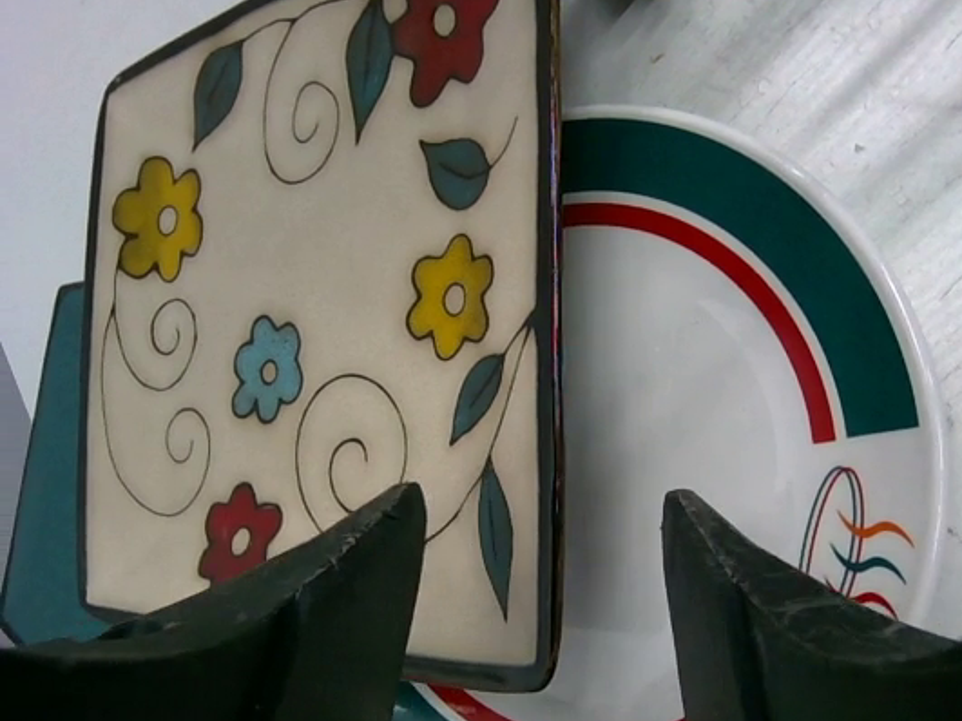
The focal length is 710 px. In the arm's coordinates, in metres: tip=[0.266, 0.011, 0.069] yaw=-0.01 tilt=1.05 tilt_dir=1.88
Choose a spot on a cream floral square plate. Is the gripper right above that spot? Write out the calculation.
Cream floral square plate: at (323, 229)
Going straight down, the gripper lands at: (644, 500)
Gap right in the picture ≈ -0.098 m
Gap up in the picture ≈ 0.085 m
Picture right, in the arm's axes = (cos(yaw), sin(yaw)) = (cos(-0.01), sin(-0.01)) = (1.000, -0.010)
Picture up, in the arm's axes = (-sin(yaw), cos(yaw)) = (0.010, 1.000)
Move = gap right × picture right + gap up × picture up = -0.098 × (1.000, -0.010) + 0.085 × (0.010, 1.000) = (-0.097, 0.086) m
Target = tip + move = (0.266, 0.011) + (-0.097, 0.086) = (0.169, 0.097) m
Length of the move = √((-0.097)² + 0.086²) = 0.130 m
Lined up (within 0.02 m)? 0.130 ≥ 0.02, so no
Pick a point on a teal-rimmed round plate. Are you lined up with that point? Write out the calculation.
Teal-rimmed round plate: at (747, 365)
Going straight down, the gripper lands at: (644, 500)
Gap right in the picture ≈ 0.030 m
Gap up in the picture ≈ 0.035 m
Picture right, in the arm's axes = (cos(yaw), sin(yaw)) = (cos(-0.01), sin(-0.01)) = (1.000, -0.010)
Picture up, in the arm's axes = (-sin(yaw), cos(yaw)) = (0.010, 1.000)
Move = gap right × picture right + gap up × picture up = 0.030 × (1.000, -0.010) + 0.035 × (0.010, 1.000) = (0.030, 0.035) m
Target = tip + move = (0.266, 0.011) + (0.030, 0.035) = (0.296, 0.046) m
Length of the move = √(0.030² + 0.035²) = 0.046 m
Lined up (within 0.02 m)? 0.046 ≥ 0.02, so no
